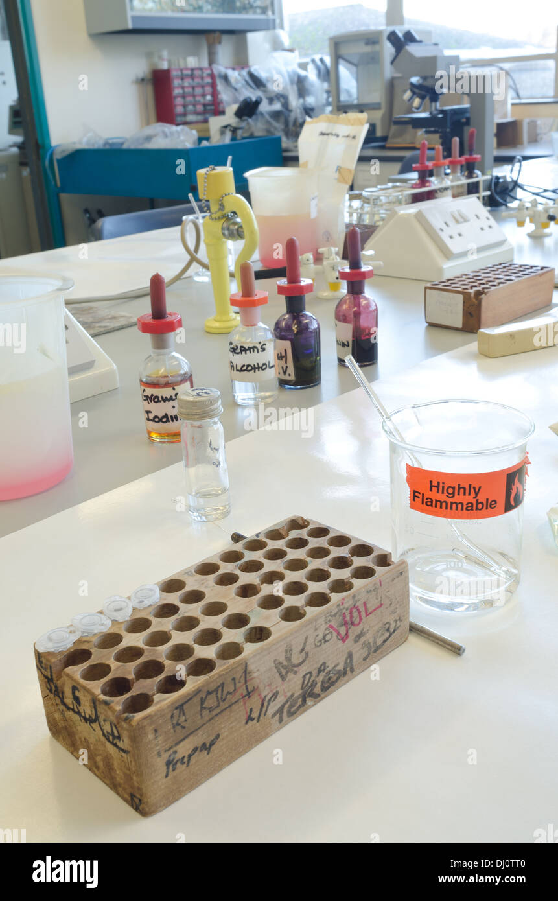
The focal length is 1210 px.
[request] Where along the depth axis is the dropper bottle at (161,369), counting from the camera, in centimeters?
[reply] 95.2 centimeters from the camera.
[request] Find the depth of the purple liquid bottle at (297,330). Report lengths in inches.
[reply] It's roughly 40.5 inches from the lens.
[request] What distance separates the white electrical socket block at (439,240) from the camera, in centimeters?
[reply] Roughly 135.8 centimeters from the viewpoint.
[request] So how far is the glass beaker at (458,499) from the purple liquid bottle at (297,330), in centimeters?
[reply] Looks like 34.8 centimeters.
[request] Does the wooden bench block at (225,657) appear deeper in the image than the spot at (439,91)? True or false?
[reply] False
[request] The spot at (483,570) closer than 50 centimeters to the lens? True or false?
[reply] False
